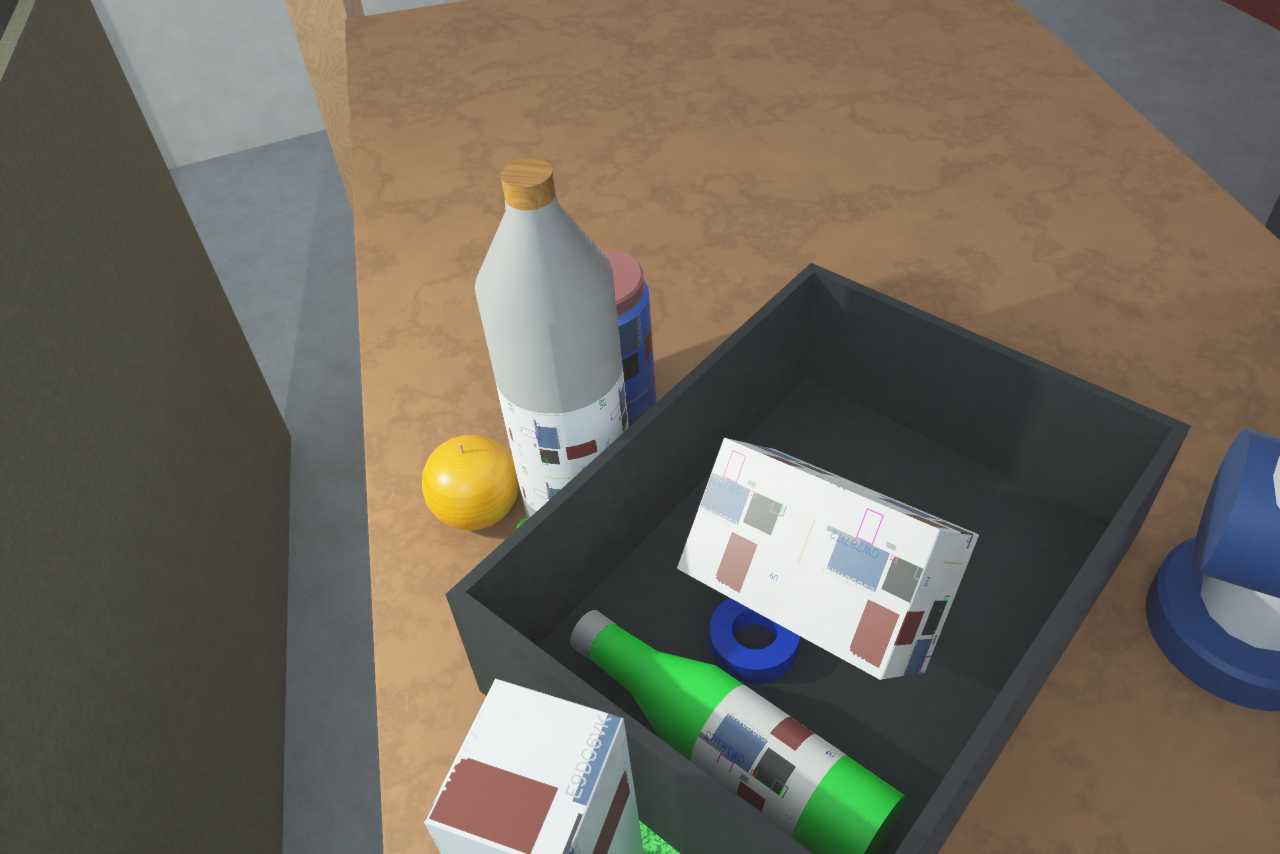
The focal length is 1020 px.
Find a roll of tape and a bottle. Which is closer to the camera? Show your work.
Roll of tape: at (746, 658), depth: about 69.0 cm
Bottle: at (748, 744), depth: about 60.6 cm
Compare the depths: 60.6 < 69.0
Closer to the camera: bottle
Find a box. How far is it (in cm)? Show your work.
Pixel: (827, 558)
Edge pixels: (698, 510), (947, 614)
Span in pixels = sqrt((947 - 698)^2 + (614 - 510)^2) = 270 px
True span: about 17.3 cm
Distance = focal length * true span / span in pixels = 1020 * 17.3 / 270 = 65.4 cm
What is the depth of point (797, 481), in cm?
65.3
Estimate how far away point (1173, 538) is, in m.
0.762
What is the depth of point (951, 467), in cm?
81.7
